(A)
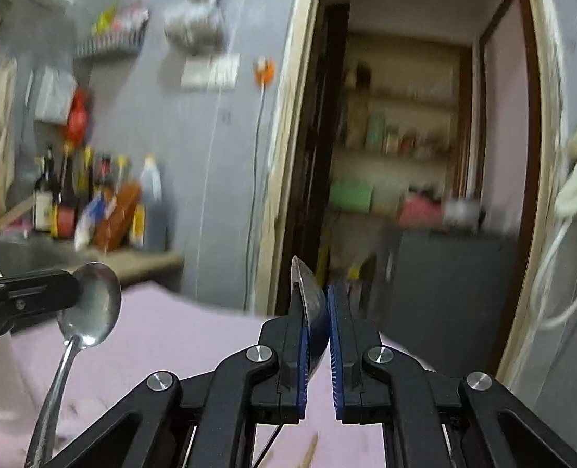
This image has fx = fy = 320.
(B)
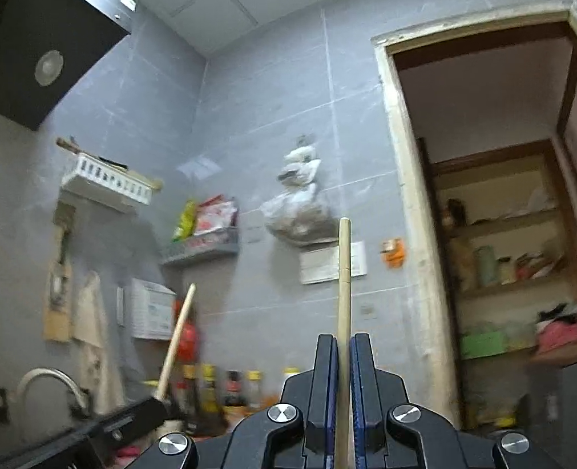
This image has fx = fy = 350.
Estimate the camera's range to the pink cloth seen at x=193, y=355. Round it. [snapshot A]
37 centimeters.
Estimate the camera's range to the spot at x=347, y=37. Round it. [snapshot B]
110 centimeters.
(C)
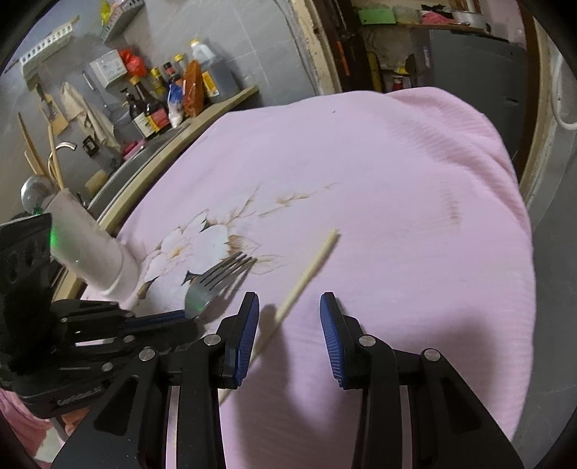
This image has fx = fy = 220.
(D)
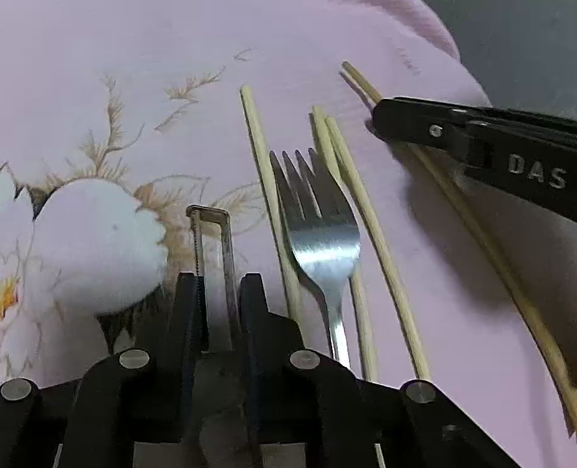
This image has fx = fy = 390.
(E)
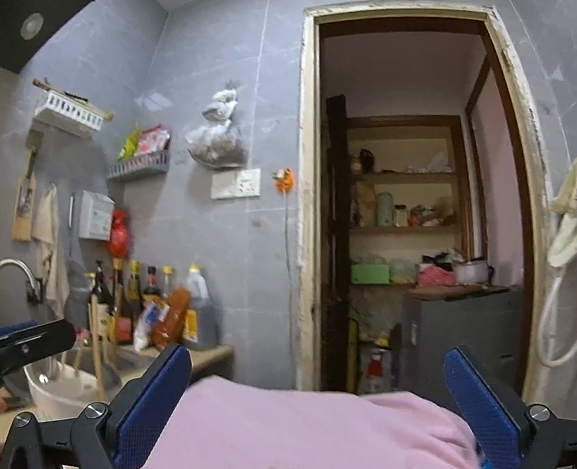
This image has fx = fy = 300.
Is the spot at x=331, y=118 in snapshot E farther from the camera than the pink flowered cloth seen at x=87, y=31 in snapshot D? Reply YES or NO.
YES.
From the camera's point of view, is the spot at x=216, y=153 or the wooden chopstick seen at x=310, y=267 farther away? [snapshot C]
The spot at x=216, y=153.
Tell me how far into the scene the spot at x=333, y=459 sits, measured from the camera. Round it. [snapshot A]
22 centimeters.
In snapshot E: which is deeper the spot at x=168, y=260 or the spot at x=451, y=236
The spot at x=451, y=236.
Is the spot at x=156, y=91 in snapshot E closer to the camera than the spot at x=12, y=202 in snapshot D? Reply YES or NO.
NO.
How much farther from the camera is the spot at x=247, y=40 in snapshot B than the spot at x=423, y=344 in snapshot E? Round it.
36 centimeters.
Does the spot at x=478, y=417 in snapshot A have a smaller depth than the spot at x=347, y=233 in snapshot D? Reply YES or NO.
YES.
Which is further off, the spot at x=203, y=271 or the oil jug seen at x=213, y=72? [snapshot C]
The oil jug seen at x=213, y=72.
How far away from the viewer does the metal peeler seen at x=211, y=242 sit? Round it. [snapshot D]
13 centimeters.
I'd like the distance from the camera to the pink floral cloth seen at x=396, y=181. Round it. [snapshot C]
16 centimeters.
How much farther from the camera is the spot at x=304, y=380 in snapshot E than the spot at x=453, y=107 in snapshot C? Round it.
67 centimeters.
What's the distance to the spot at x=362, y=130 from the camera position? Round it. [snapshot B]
96 centimeters.
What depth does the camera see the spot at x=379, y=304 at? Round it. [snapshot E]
204 centimeters.
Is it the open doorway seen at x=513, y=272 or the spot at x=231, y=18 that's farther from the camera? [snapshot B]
The open doorway seen at x=513, y=272.
